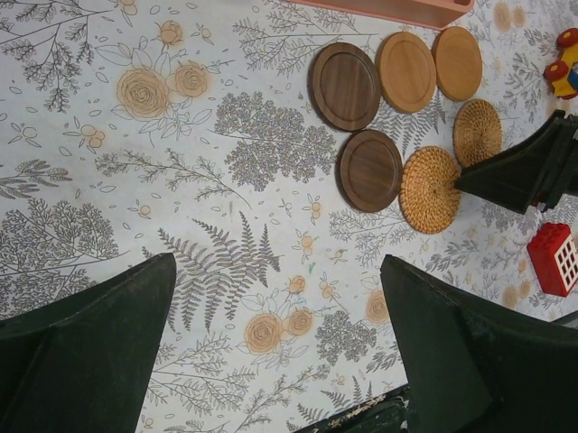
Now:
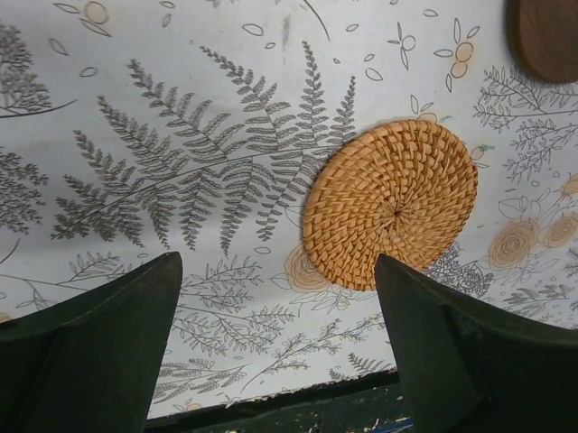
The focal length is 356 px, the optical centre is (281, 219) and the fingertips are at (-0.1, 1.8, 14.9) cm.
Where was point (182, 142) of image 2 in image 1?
[183, 266]
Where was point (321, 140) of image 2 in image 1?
[254, 256]
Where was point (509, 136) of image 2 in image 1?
[353, 243]
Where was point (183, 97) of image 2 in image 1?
[183, 243]
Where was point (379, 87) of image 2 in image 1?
[279, 227]
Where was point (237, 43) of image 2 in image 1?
[208, 215]
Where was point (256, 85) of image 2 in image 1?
[218, 233]
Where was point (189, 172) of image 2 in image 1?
[186, 282]
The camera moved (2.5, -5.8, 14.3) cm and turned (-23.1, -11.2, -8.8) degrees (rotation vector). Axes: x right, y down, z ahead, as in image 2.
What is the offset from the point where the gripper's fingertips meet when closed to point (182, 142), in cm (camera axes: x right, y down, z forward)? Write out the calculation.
Match in image 1: (183, 266)
Lens distortion: small
With the camera's turn undone = (183, 266) rotated by (23.1, 11.2, 8.8) degrees = (259, 110)
Disparity in x = 259 - 182 = 77 px
Pixels from centre = 259 - 281 = -22 px
Depth = (focal length * move right - pixels from centre * move ahead) / disparity = (356 * 2.5 - (-22) * 14.3) / 77 = (890 - (-314.6)) / 77 = 1204.6 / 77 = 15.6 cm
Right of the camera = (x - centre x) * depth / focal length = (182 - 281) * 15.6 / 356 = -4.3 cm
Down from the camera = (y - centre y) * depth / focal length = (142 - 219) * 15.6 / 356 = -3.4 cm
From the fingertips = (right, down, depth) - fingertips = (-4.3, -3.4, 15.6) - (-0.1, 1.8, 14.9) = (-4.2, -5.2, 0.7) cm
Between the fingers? no
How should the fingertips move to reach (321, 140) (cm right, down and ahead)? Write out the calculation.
Match in image 1: (254, 256)
Lens distortion: small
With the camera's turn undone = (254, 256) rotated by (23.1, 11.2, 8.8) degrees = (331, 110)
Disparity in y = 110 - 140 = -30 px
Pixels from centre = 110 - 219 = -109 px
Depth = (focal length * move down - pixels from centre * move ahead) / disparity = (356 * (-5.8) - (-109) * 14.3) / (-30) = (-2064.8 - (-1558.7)) / (-30) = -506.1 / (-30) = 16.9 cm
Right of the camera = (x - centre x) * depth / focal length = (321 - 281) * 16.9 / 356 = 1.9 cm
Down from the camera = (y - centre y) * depth / focal length = (140 - 219) * 16.9 / 356 = -3.8 cm
From the fingertips = (right, down, depth) - fingertips = (1.9, -3.8, 16.9) - (-0.1, 1.8, 14.9) = (2.0, -5.6, 2.0) cm
Between the fingers? no
